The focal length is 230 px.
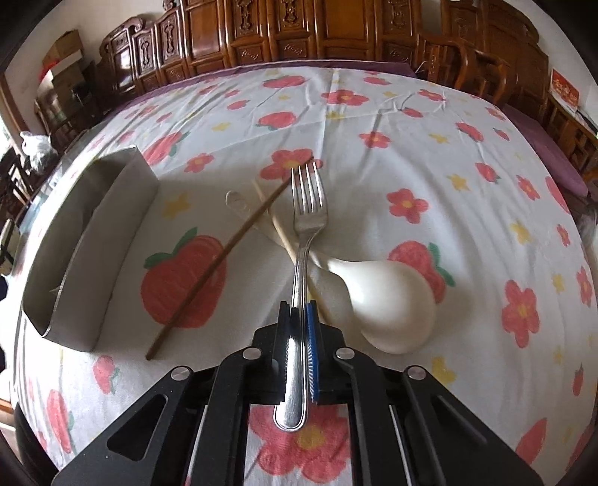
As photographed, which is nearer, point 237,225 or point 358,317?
point 358,317

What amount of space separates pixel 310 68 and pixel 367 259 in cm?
45.0

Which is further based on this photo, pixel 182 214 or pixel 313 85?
pixel 313 85

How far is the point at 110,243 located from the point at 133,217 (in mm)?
38

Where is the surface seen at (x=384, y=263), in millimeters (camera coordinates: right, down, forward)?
(50, 6, 127)

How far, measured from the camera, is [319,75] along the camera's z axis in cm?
34.0

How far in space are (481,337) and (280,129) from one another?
0.28 metres

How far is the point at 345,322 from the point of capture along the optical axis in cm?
13.1

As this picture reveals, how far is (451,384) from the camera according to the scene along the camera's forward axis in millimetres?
101

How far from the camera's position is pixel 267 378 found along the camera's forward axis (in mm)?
70

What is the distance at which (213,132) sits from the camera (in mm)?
260

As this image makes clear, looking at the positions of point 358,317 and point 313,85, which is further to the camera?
point 313,85

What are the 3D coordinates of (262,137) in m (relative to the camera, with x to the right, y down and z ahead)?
(-0.039, -0.129, 0.234)

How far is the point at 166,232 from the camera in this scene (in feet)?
0.59

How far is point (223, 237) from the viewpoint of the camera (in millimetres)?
171

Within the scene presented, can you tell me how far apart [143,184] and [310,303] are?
200mm

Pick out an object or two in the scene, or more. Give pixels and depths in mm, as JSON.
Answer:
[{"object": "brown chopstick", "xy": [221, 257], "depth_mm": 162}, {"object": "metal tray", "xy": [111, 221], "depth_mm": 152}, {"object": "white ceramic spoon", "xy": [388, 299], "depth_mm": 112}, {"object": "steel fork", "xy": [308, 209], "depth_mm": 173}, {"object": "pale chopstick", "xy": [283, 239], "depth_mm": 161}]

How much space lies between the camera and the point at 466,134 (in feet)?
0.74
